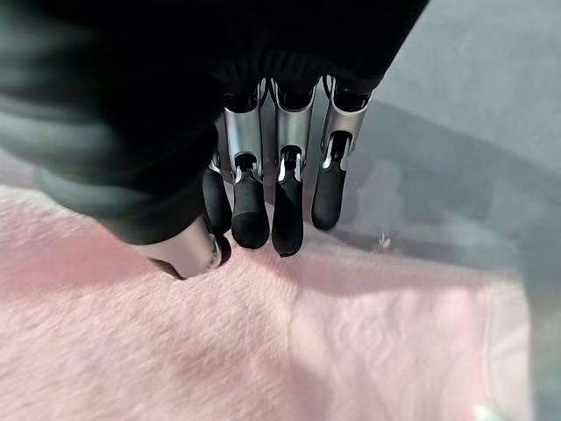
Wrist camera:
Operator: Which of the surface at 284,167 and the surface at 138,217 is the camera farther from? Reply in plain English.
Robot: When the surface at 284,167 and the surface at 138,217 are compared by camera distance, the farther is the surface at 284,167.
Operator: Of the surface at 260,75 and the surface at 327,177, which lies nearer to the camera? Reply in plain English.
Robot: Comparing how far the surface at 260,75 and the surface at 327,177 are from the camera, the nearer is the surface at 260,75.
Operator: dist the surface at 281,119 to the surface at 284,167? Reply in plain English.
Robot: In the real scene, the surface at 281,119 and the surface at 284,167 are separated by 2.1 cm, point to point.
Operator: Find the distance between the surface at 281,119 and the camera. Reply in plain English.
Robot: From where the picture was taken, the surface at 281,119 is about 12.7 cm away.
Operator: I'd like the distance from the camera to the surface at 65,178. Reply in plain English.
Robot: The camera sees the surface at 65,178 at a depth of 5.7 cm.
